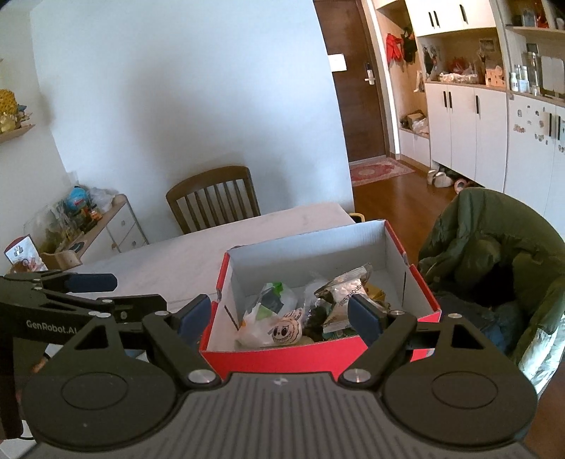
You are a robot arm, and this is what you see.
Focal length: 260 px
Estimate depth: the green jacket at pixel [494, 254]. Roughly is fine. Somewhere near 49cm.
Looking at this photo, what's the depth of the doll at pixel [286, 330]? Roughly is fine. It's roughly 33cm from the lens.
At what distance from the camera does pixel [216, 80] appear? Roughly is fine. About 111cm.
What is the distance between pixel [231, 296] and the green jacket at pixel [494, 254], measured point to point? Roughly is fine. They're about 61cm apart.
What's farther from the viewpoint: pixel [231, 296] or pixel [85, 344]? Pixel [231, 296], it's more distant.
Which is farther from the spot the photo was taken from, pixel [291, 194] or pixel [423, 339]? Pixel [291, 194] lies farther out.
From where this photo was taken, how far away is pixel [94, 99]? Roughly is fine. 102cm.
How far back from the lens is pixel [483, 263]? Roughly is fine. About 52cm.
